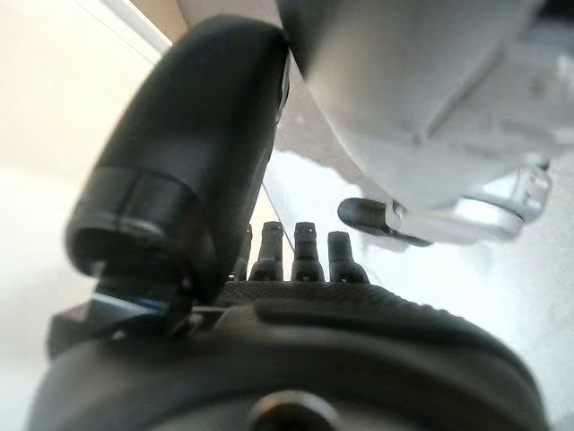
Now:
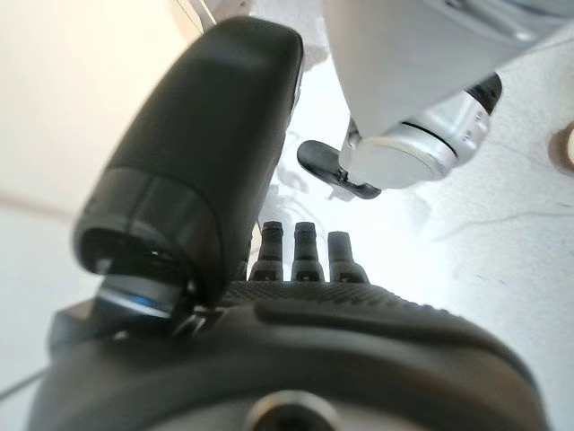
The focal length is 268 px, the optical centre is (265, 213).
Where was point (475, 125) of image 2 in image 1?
[533, 185]
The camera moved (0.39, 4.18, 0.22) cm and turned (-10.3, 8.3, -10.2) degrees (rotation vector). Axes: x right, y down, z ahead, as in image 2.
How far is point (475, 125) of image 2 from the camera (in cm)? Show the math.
In image 1: (533, 185)
Lens distortion: small
Corrected for the turn = (533, 185) rotated by (10.3, -8.3, 10.2) degrees = (473, 182)
Shift in y = 182 - 125 = 57 px
Pixels from centre = 182 - 213 = -31 px
Depth = (focal length * move down - pixels from centre * move ahead) / shift = (268 * 4.18 - (-31) * 0.22) / 57 = (1120.24 - (-6.82)) / 57 = 1127.06 / 57 = 19.8 cm
